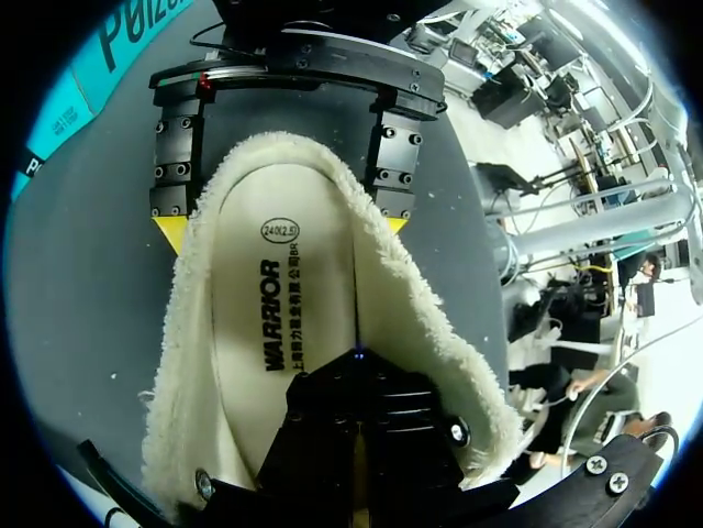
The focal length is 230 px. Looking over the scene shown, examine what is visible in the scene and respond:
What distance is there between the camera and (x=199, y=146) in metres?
0.077

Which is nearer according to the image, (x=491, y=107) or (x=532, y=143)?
(x=491, y=107)

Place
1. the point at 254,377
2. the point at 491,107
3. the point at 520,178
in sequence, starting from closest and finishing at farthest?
the point at 254,377
the point at 520,178
the point at 491,107

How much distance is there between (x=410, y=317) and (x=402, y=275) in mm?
16

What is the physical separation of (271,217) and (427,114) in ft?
0.278

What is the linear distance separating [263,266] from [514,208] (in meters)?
1.169

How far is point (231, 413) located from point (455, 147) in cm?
26.5

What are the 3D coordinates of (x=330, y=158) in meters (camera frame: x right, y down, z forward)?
(-0.012, -0.050, 0.094)

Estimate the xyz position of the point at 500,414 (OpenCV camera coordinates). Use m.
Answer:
(0.039, 0.039, 0.045)

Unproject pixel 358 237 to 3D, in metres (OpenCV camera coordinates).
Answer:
(0.000, -0.015, 0.102)

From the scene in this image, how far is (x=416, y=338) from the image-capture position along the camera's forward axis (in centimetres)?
8.1

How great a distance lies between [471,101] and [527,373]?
7.072 ft

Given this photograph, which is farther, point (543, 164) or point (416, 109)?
point (543, 164)

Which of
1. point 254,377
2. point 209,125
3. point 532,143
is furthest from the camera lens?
point 532,143

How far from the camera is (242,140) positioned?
0.122 meters

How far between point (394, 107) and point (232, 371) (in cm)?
13.8

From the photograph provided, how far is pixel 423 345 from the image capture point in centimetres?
7.8

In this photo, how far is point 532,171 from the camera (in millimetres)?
1735

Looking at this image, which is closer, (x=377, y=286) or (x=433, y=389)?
(x=433, y=389)

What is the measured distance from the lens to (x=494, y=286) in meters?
0.183

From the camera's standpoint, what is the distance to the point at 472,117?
56.60 inches

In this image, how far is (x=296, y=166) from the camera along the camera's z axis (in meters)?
0.100

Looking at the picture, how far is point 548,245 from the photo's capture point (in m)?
0.673
